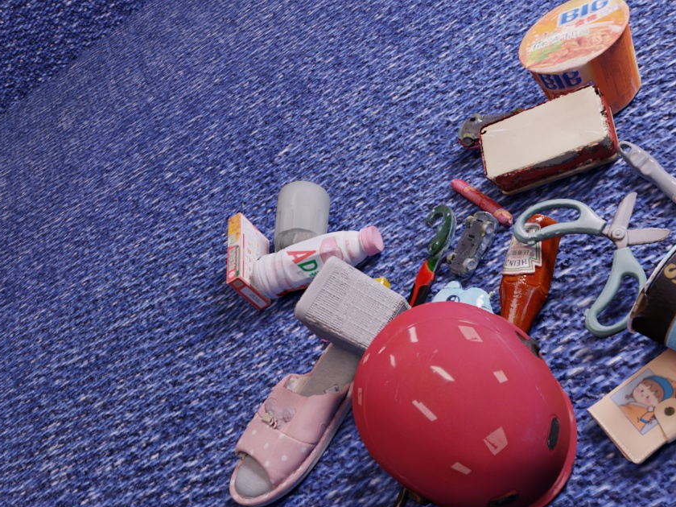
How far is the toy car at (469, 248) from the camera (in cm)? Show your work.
Opposite edges: (487, 212), (457, 275)
Actual size across the line of sight: about 9.2 cm
Size in the image = sqrt((487 - 457)^2 + (275 - 212)^2) = 70 px
Focal length: about 740 px
Distance = focal length * actual size / size in the image = 740 * 9.2 / 70 = 97.3 cm
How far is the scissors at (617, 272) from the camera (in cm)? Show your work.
Opposite edges: (529, 207), (625, 328)
Actual size across the line of sight: about 17.0 cm
Size in the image = sqrt((625 - 529)^2 + (328 - 207)^2) = 154 px
Distance = focal length * actual size / size in the image = 740 * 17.0 / 154 = 81.7 cm
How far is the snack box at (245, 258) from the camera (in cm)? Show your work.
Opposite edges: (245, 217), (248, 301)
Actual size across the line of sight: about 13.4 cm
Size in the image = sqrt((248 - 245)^2 + (301 - 217)^2) = 84 px
Distance = focal length * actual size / size in the image = 740 * 13.4 / 84 = 118.0 cm
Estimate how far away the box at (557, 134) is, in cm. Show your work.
Opposite edges: (483, 162), (613, 120)
Actual size across the line of sight: about 17.7 cm
Size in the image = sqrt((613 - 483)^2 + (162 - 120)^2) = 137 px
Distance = focal length * actual size / size in the image = 740 * 17.7 / 137 = 95.6 cm
